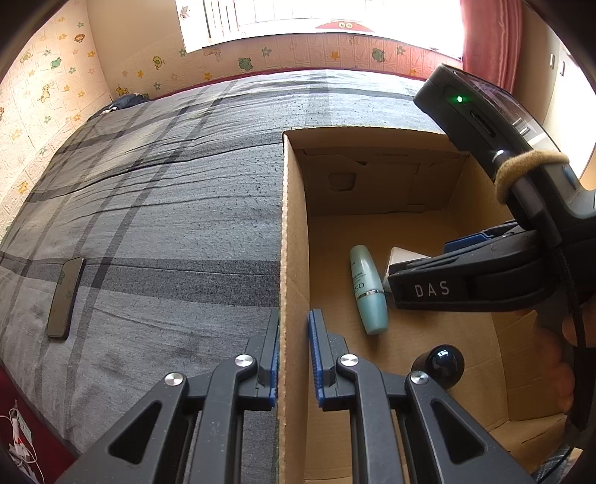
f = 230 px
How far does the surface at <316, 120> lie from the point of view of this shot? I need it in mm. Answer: Depth: 422 mm.
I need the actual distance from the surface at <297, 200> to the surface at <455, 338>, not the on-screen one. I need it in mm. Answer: Estimated: 196 mm.
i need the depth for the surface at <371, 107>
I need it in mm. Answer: The camera is 461 mm from the surface at <371, 107>.
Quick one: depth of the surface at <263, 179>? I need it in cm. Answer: Roughly 32.3 cm.
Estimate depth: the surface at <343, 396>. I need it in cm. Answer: I'd estimate 6.6 cm.
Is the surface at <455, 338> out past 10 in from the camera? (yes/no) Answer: no
